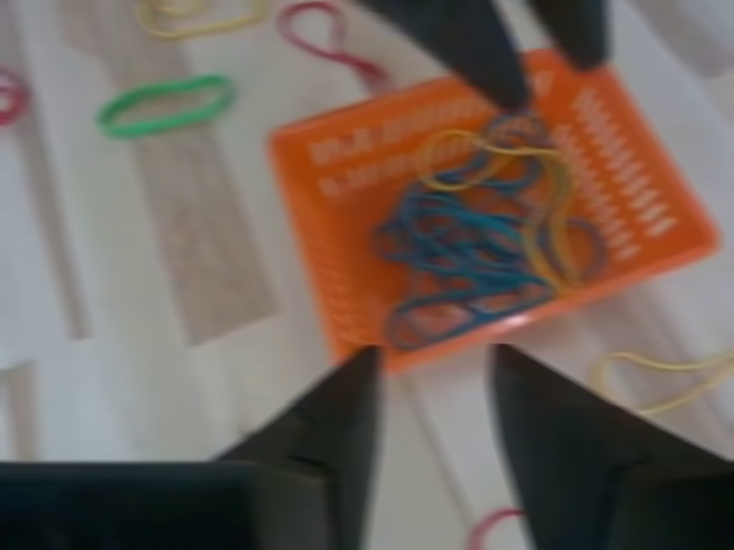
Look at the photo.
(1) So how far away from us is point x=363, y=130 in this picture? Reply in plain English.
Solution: From the viewpoint of this photo, point x=363, y=130 is 22.4 cm away.
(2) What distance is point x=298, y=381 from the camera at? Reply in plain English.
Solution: Measured from the camera, point x=298, y=381 is 23.2 cm away.
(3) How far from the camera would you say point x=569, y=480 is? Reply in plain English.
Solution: Measured from the camera, point x=569, y=480 is 6.8 cm away.
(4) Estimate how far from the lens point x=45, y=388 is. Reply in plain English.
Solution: The picture puts point x=45, y=388 at a depth of 24.0 cm.
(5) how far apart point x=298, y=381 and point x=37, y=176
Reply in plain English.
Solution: The distance from point x=298, y=381 to point x=37, y=176 is 19.0 cm.
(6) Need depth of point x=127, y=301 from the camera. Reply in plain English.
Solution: Seen from the camera, point x=127, y=301 lies at a depth of 25.2 cm.
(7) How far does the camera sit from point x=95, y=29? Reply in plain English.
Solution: The range from the camera to point x=95, y=29 is 31.7 cm.
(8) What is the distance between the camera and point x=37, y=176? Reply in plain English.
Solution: Relative to the camera, point x=37, y=176 sits at a depth of 28.2 cm.
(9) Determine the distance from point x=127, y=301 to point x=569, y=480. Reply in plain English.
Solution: In the real scene, point x=127, y=301 and point x=569, y=480 are separated by 23.6 cm, point to point.
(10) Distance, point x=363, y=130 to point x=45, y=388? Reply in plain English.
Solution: The Euclidean distance from point x=363, y=130 to point x=45, y=388 measures 19.2 cm.
